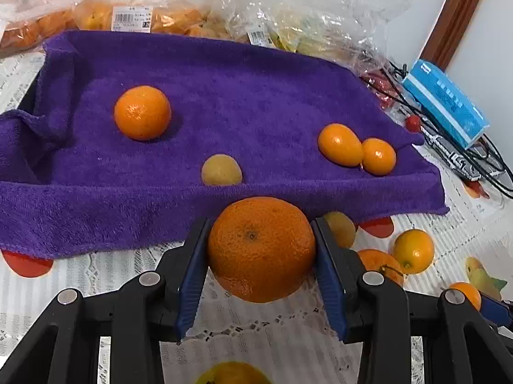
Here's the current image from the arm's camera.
From the lens, the big round orange is about 0.092 metres away.
From the lens, the soft purple towel is about 0.270 metres away.
Measured across, the big round orange comes to 0.040 metres.
